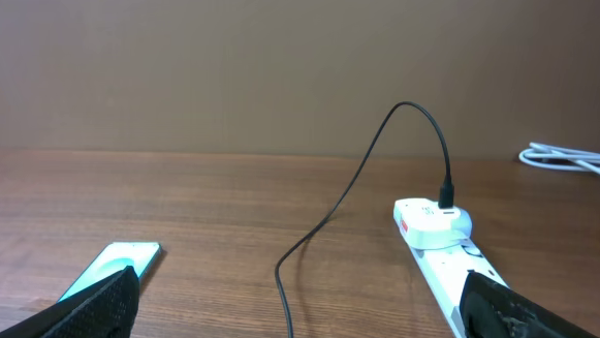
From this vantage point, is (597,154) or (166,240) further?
(597,154)

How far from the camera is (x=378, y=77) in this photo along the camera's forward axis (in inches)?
22.63

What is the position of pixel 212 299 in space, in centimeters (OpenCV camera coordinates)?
(-8.8, 13.0, 33.5)

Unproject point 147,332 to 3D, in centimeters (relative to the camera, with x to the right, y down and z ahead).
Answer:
(-13.8, 14.7, 30.2)

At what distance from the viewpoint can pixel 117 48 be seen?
60.7 centimetres

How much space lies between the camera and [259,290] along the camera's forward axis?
0.343 m

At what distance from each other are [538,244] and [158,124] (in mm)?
651

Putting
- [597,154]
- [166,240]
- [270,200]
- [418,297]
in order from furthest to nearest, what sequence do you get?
1. [597,154]
2. [270,200]
3. [166,240]
4. [418,297]

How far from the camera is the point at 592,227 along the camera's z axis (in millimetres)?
417

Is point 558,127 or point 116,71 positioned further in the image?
point 116,71

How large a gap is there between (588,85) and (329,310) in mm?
564

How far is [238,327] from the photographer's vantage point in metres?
0.304

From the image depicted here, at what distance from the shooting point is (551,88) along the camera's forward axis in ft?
1.800

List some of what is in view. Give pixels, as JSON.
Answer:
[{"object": "charger cable", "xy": [311, 233]}]

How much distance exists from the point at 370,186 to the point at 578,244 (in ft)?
0.872

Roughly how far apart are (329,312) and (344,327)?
0.020 metres

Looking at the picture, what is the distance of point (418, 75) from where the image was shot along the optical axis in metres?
0.566

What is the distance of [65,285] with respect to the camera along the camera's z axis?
356 millimetres
